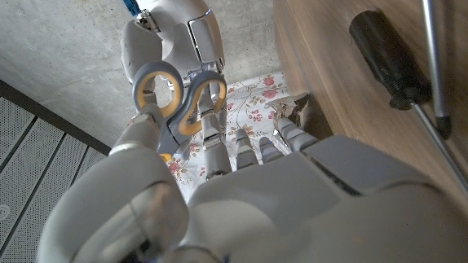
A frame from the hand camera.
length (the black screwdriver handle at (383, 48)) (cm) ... 8.5
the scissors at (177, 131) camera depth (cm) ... 19.5
